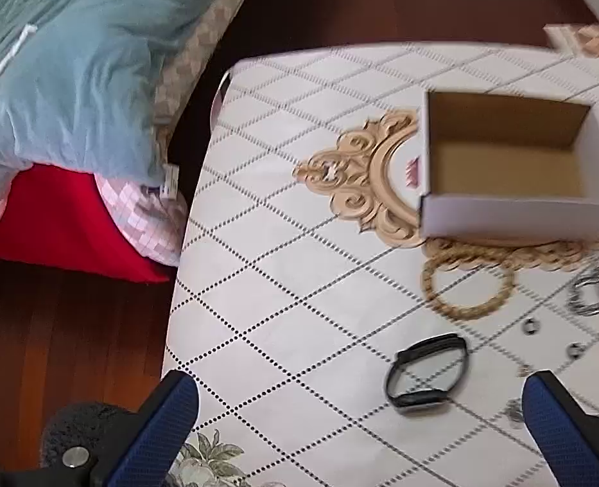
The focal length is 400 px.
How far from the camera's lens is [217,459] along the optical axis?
30.6cm

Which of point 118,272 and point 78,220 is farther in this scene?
point 118,272

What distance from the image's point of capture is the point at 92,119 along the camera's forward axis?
42.0cm

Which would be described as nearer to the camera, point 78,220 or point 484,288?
point 484,288

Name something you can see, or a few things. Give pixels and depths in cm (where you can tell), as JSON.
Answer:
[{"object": "black band", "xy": [429, 372]}, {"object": "white diamond-pattern table", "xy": [303, 309], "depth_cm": 34.8}, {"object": "wooden bead bracelet", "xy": [468, 284]}, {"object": "silver chain bracelet", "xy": [589, 290]}, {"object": "blue quilt", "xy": [78, 34], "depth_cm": 41.8}]

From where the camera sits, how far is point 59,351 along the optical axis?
3.105 ft

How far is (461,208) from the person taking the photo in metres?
0.30

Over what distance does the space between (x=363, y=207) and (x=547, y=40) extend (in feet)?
4.10

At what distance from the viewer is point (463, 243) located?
1.110 feet

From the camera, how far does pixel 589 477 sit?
0.186 ft

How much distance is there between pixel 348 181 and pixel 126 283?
2.643 feet

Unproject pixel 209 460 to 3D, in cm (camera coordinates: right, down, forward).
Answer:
(-8.6, 18.9, 30.7)

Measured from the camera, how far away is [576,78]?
39.5 centimetres

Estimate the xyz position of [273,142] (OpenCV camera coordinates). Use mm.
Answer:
(-31, -115, 444)

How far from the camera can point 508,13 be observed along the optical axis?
114.7 cm

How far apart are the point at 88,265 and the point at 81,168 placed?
32.2 centimetres

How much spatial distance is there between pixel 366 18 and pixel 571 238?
1252 millimetres

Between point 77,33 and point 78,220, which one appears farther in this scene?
point 78,220
